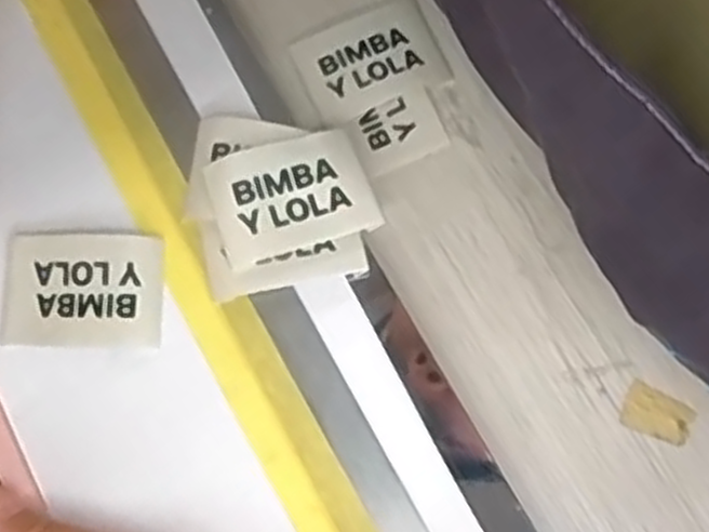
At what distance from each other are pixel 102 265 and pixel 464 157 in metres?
0.15

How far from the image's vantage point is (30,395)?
0.998ft

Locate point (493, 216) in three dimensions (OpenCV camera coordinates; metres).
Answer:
(0.055, -0.019, 0.339)

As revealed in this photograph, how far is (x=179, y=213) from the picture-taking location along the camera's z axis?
1.041 ft

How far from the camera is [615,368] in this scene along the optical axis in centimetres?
32.1

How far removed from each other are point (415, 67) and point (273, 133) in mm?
69

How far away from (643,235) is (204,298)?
15.4cm

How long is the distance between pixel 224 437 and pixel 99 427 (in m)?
0.04

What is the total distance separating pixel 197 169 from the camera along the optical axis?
318mm

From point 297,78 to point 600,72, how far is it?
0.17 meters

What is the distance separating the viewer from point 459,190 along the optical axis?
13.46 inches

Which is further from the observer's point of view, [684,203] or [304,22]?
[304,22]

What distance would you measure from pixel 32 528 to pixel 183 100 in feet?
0.53

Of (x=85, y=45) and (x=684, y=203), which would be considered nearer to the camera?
(x=684, y=203)

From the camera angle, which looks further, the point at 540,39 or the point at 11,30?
the point at 11,30

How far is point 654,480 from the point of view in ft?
1.02

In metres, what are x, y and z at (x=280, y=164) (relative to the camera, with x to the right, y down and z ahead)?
(-0.027, -0.037, 0.311)

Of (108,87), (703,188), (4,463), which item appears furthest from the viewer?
(108,87)

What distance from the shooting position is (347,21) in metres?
0.35

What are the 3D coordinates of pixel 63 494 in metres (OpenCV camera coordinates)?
(-0.101, 0.079, 0.298)

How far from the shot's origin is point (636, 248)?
9.41 inches

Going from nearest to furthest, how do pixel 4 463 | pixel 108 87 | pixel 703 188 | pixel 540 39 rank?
pixel 703 188 < pixel 540 39 < pixel 4 463 < pixel 108 87

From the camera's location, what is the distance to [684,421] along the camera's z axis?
12.44 inches
